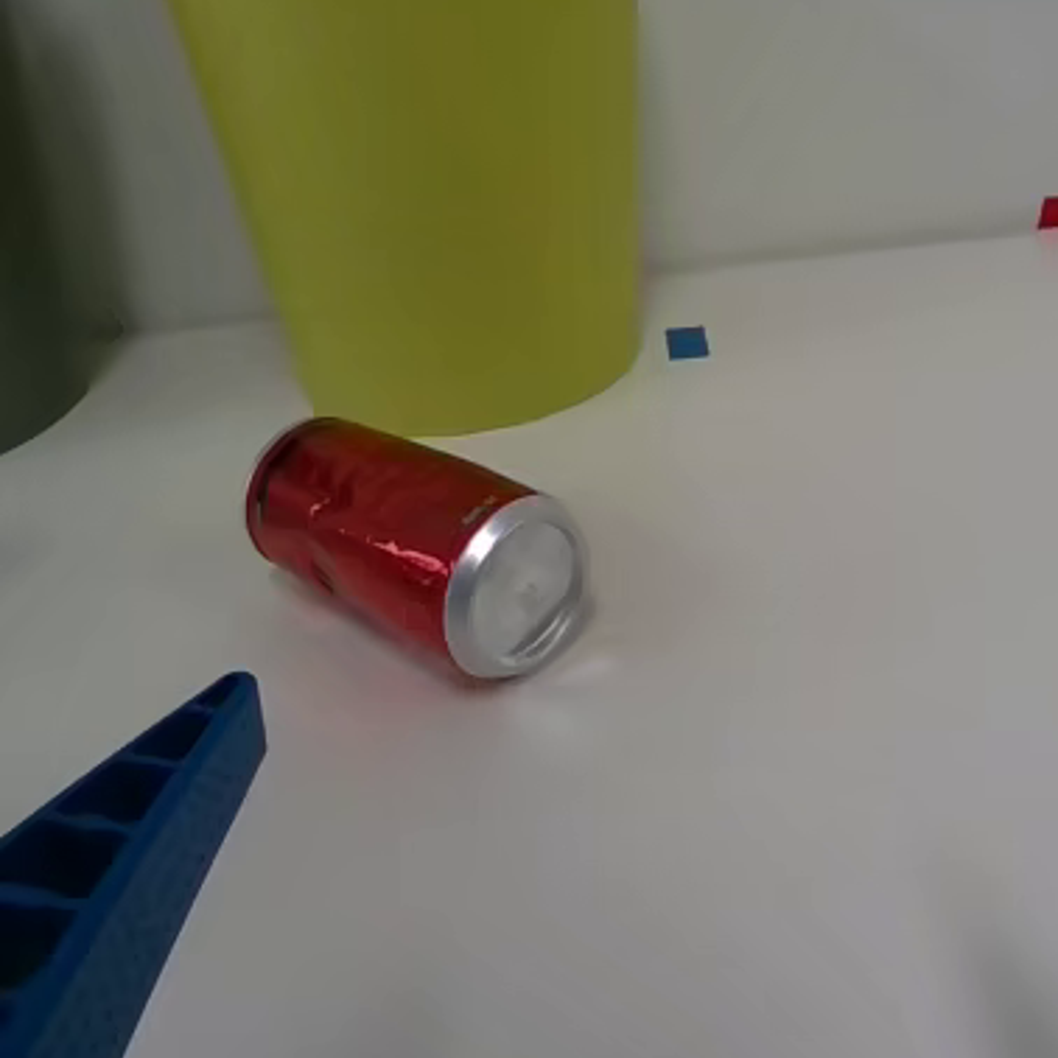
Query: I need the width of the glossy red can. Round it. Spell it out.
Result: Five centimetres
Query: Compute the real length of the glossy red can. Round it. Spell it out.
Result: Eleven centimetres
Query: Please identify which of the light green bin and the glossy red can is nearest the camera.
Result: The glossy red can
